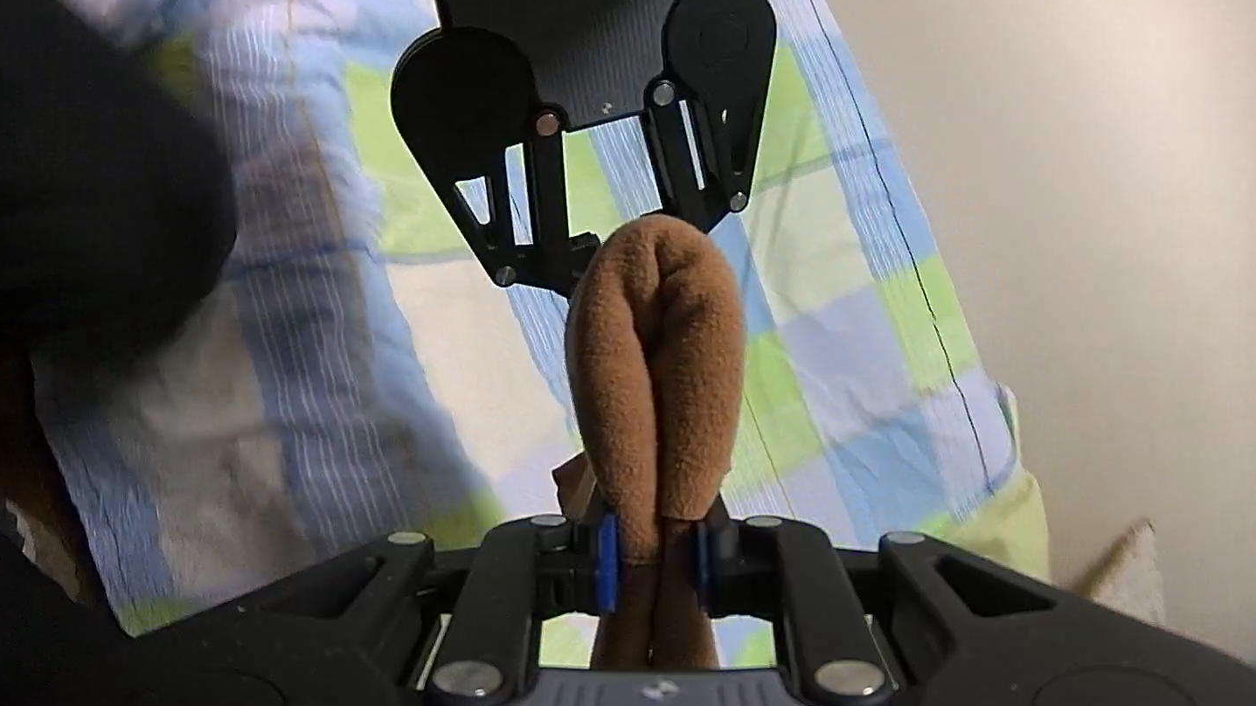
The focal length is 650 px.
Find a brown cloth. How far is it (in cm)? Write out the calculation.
Location: (656, 338)
Edge pixels: (582, 438), (731, 449)
Size in the image = √((731 − 582)² + (449 − 438)²) = 149 px
True size ≈ 2.6 cm
Depth = focal length × true size / size in the image = 650 × 2.6 / 149 = 11.3 cm
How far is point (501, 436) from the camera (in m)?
0.51
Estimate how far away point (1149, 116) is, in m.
0.90
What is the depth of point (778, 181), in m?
0.77
